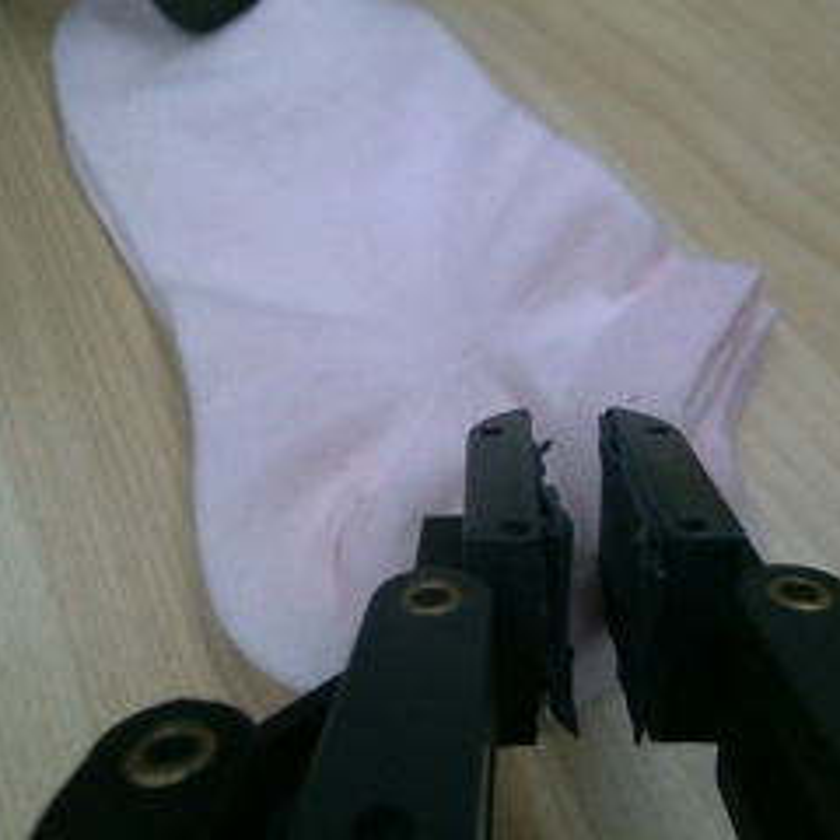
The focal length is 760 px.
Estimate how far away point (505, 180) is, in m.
0.141
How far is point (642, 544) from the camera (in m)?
0.074
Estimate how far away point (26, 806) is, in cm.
9.7
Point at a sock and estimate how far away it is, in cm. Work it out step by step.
Location: (428, 316)
Edges: (180, 351), (768, 351)
Size in the image = 768 - 180 = 588 px
Real size ≈ 10.3 cm
Depth = focal length * real size / size in the image = 760 * 10.3 / 588 = 13.3 cm
